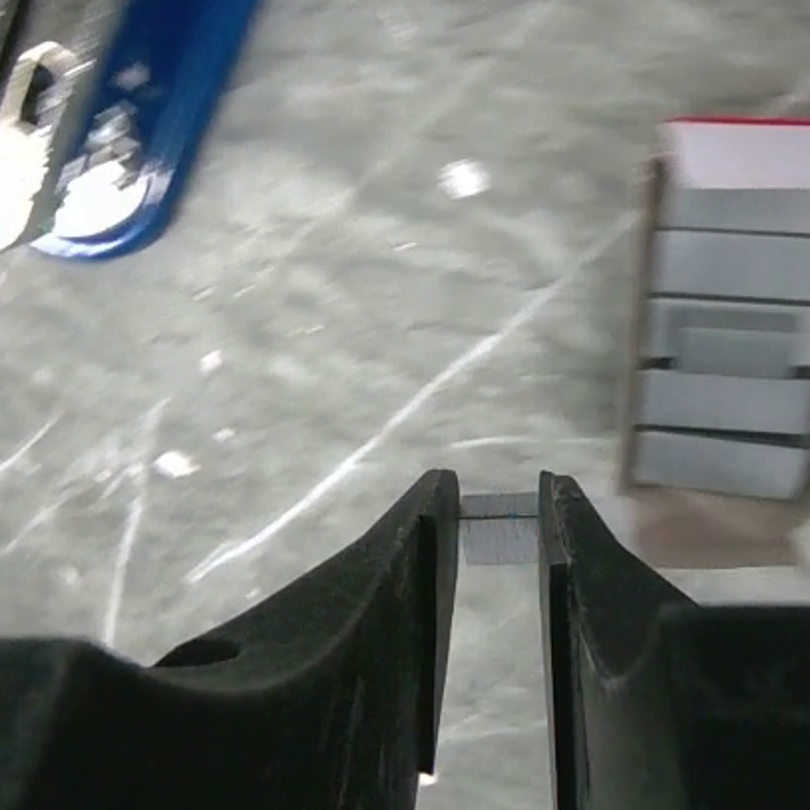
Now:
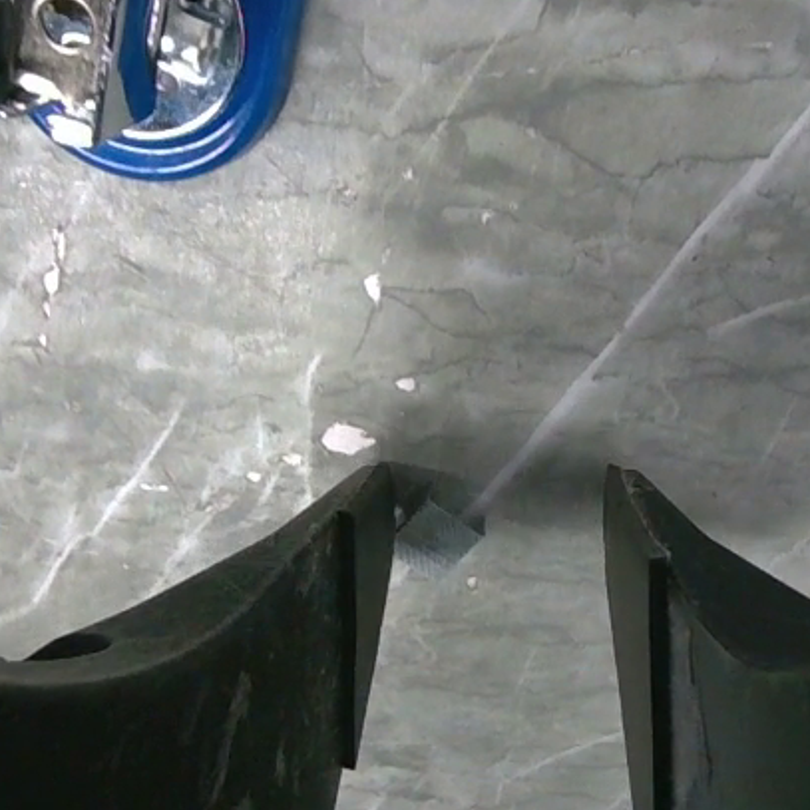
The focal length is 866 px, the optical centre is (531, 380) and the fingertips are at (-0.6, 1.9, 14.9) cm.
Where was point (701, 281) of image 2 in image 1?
[442, 410]
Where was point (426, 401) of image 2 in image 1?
[237, 449]
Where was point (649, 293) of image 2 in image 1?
[405, 410]
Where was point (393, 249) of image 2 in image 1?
[227, 339]
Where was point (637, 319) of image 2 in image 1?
[395, 426]
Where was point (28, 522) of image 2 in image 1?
out of view
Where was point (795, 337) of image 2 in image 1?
[508, 464]
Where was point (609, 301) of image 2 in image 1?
[376, 408]
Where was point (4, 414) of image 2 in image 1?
out of view
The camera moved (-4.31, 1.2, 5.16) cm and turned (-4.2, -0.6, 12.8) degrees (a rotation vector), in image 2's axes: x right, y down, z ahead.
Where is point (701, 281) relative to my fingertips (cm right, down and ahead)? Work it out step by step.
Same point in image 1: (442, 410)
Lens distortion: small
With the camera's turn undone = (442, 410) rotated by (4.2, 0.6, -12.8) degrees = (453, 365)
Shift in x = 453 - 701 = -248 px
Pixels from centre = 453 - 531 = -78 px
Depth = (focal length * move right - pixels from centre * move ahead) / shift = (866 * (-4.31) - (-78) * 5.16) / (-248) = (-3732.46 - (-402.48)) / (-248) = -3329.98 / (-248) = 13.4 cm
Right of the camera = (x - centre x) * depth / focal length = (701 - 531) * 13.4 / 866 = 2.6 cm
Down from the camera = (y - centre y) * depth / focal length = (281 - 380) * 13.4 / 866 = -1.5 cm
From the fingertips = (right, down, depth) - fingertips = (2.6, -1.5, 13.4) - (-0.6, 1.9, 14.9) = (3.2, -3.4, -1.5) cm
If I closed now, would that point be between the fingertips? no
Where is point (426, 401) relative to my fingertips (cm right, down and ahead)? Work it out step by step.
Same point in image 1: (237, 449)
Lens distortion: small
With the camera's turn undone = (237, 449) rotated by (4.2, 0.6, -12.8) degrees = (264, 448)
Shift in x = 264 - 426 = -162 px
Pixels from centre = 264 - 531 = -267 px
Depth = (focal length * move right - pixels from centre * move ahead) / shift = (866 * (-4.31) - (-267) * 5.16) / (-162) = (-3732.46 - (-1377.72)) / (-162) = -2354.74 / (-162) = 14.5 cm
Right of the camera = (x - centre x) * depth / focal length = (426 - 531) * 14.5 / 866 = -1.8 cm
Down from the camera = (y - centre y) * depth / focal length = (401 - 380) * 14.5 / 866 = 0.4 cm
From the fingertips = (right, down, depth) - fingertips = (-1.8, 0.4, 14.5) - (-0.6, 1.9, 14.9) = (-1.2, -1.5, -0.4) cm
If I closed now, would that point be between the fingertips? maybe
